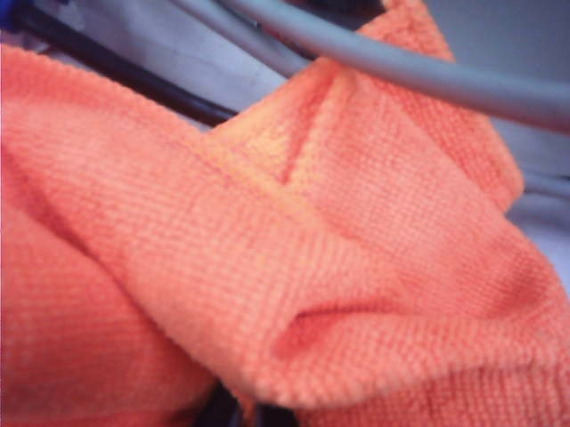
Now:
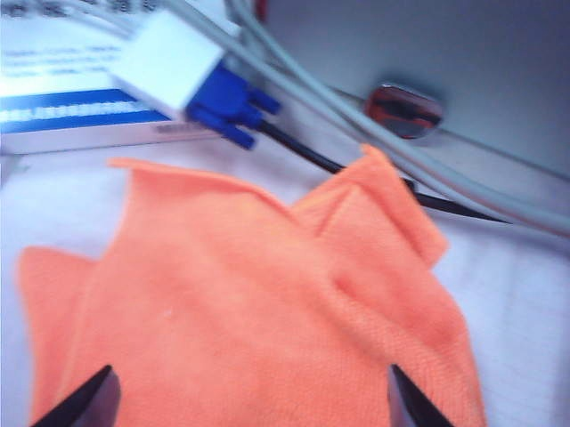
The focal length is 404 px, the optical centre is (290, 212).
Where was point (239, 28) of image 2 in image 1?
out of view
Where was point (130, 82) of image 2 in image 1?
out of view
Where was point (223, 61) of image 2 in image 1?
out of view
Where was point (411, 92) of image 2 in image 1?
out of view
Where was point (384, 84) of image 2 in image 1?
out of view
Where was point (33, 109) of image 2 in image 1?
out of view
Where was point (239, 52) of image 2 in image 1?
out of view
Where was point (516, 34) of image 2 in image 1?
out of view
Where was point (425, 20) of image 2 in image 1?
out of view
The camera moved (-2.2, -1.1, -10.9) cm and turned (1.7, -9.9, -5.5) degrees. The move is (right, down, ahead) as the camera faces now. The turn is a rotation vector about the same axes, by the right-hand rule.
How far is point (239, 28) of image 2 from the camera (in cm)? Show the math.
Match in image 1: out of view, so can't triangulate
Depth: about 21.1 cm
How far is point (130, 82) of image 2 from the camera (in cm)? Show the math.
Match in image 1: out of view, so can't triangulate
Depth: about 19.4 cm
